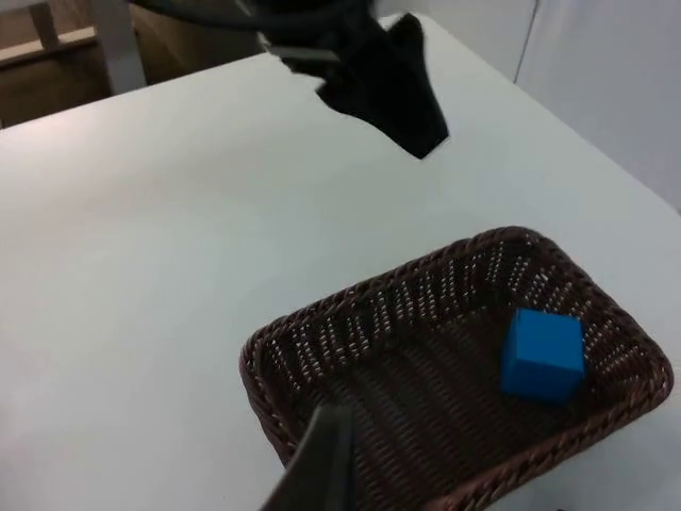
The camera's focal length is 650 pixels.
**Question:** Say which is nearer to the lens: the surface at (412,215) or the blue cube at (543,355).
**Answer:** blue cube at (543,355)

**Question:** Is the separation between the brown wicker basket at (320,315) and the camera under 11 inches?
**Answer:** No

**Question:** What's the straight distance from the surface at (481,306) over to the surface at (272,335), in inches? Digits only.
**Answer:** 8.1

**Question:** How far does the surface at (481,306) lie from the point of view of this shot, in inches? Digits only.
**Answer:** 23.3

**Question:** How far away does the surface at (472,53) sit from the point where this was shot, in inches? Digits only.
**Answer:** 34.6

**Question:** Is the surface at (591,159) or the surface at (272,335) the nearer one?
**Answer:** surface at (272,335)

